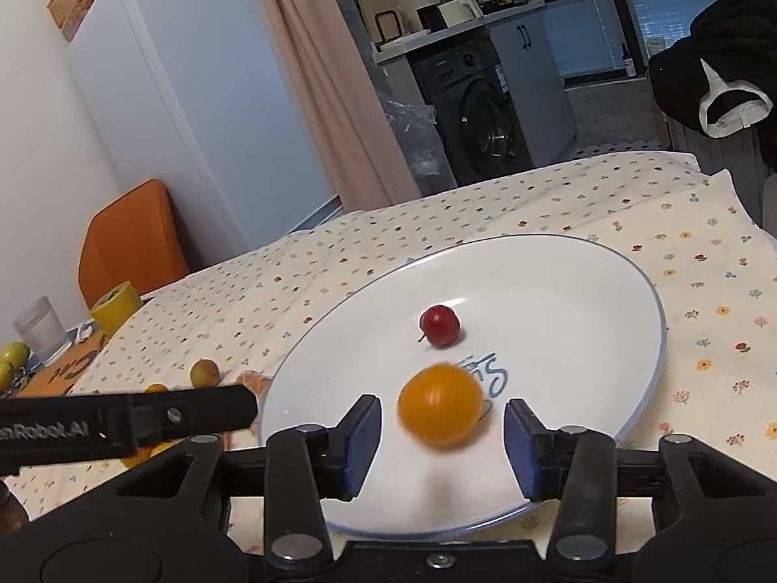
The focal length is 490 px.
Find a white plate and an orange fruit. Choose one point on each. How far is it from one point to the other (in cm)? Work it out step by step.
White plate: pixel (589, 279), depth: about 25.3 cm
Orange fruit: pixel (440, 406), depth: about 19.5 cm
Gap in the image plane: about 9.6 cm
Depth gap = 25.3 - 19.5 = 5.8 cm
Straight-line distance = sqrt(gap in the image plane^2 + depth gap^2) = sqrt(9.6^2 + 5.8^2) = 11.2 cm
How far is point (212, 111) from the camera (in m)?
0.999
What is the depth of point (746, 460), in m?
0.158
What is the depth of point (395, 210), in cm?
54.8
